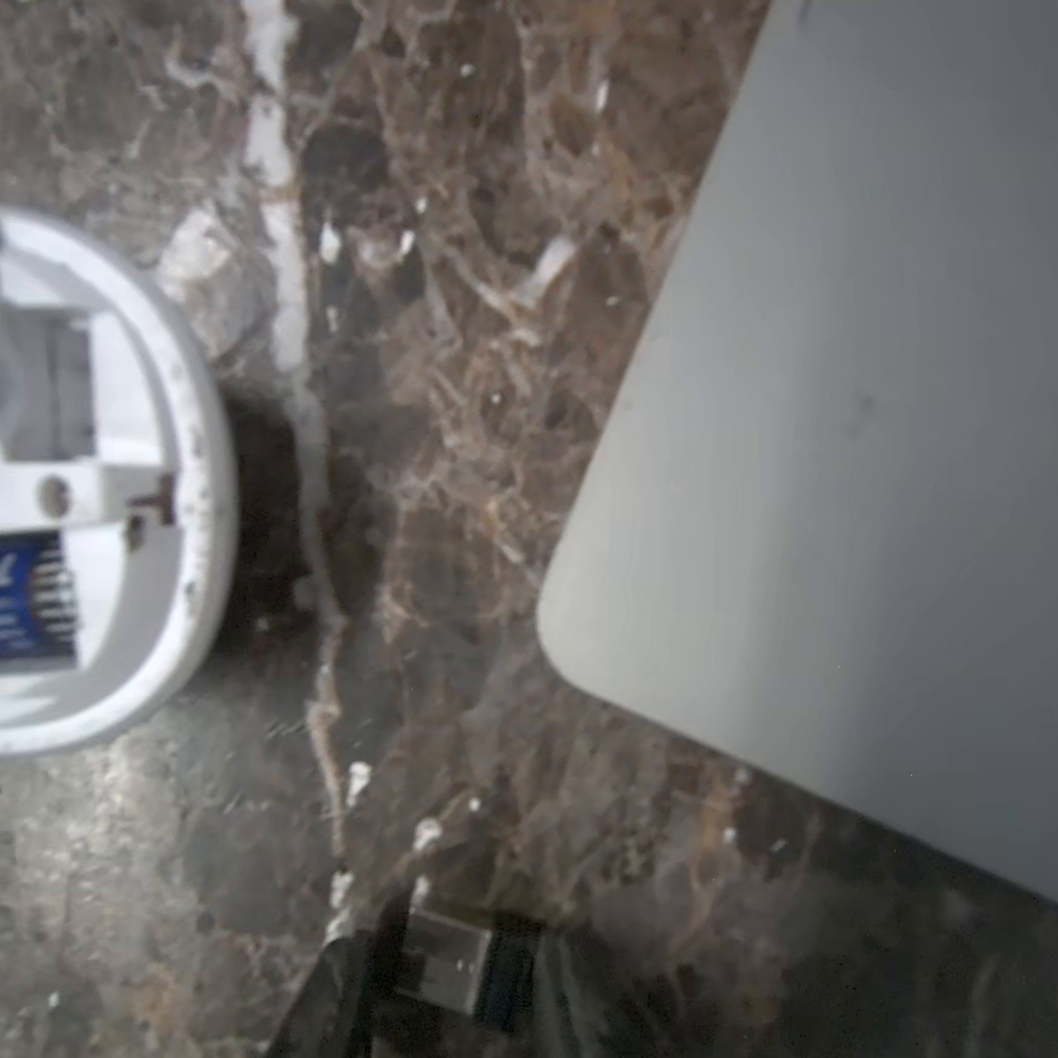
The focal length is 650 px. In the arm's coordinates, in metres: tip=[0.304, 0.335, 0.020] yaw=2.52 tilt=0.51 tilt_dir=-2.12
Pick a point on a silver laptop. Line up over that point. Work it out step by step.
Silver laptop: at (970, 546)
Spot straight below the gripper: (450, 951)
Error right in the picture ≈ 0.070 m
Error up in the picture ≈ 0.056 m
Picture right, in the arm's axes = (cos(yaw), sin(yaw)) = (cos(2.52), sin(2.52)) = (-0.813, 0.582)
Picture up, in the arm's axes = (-sin(yaw), cos(yaw)) = (-0.582, -0.813)
Move = error right × picture right + error up × picture up = 0.070 × (-0.813, 0.582) + 0.056 × (-0.582, -0.813) = (-0.090, -0.005) m
Goal = tip + move = (0.304, 0.335) + (-0.090, -0.005) = (0.214, 0.330) m
Length of the move = √((-0.090)² + (-0.005)²) = 0.090 m
Already lined up (within 0.02 m)? 0.090 ≥ 0.02, so no
